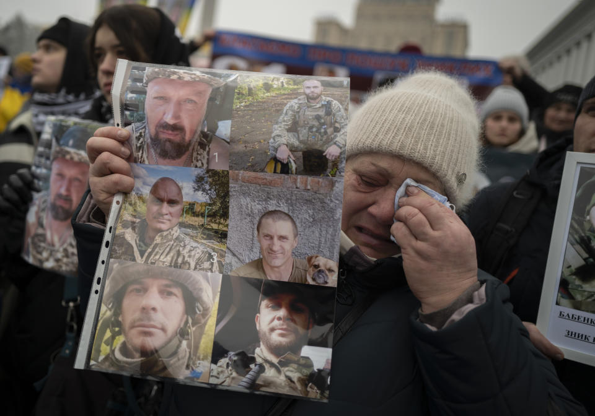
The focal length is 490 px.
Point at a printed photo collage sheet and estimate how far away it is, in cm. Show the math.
Pixel: (224, 230)
Endpoints: (206, 386), (241, 72)
Size in the image = √((241 - 206)² + (386 - 72)²) = 316 px
Real size ≈ 29.7 cm
Depth = focal length · real size / size in the image = 490 · 29.7 / 316 = 46.1 cm
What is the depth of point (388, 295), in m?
0.541
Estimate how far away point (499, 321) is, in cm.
45.7
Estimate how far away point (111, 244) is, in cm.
46.9
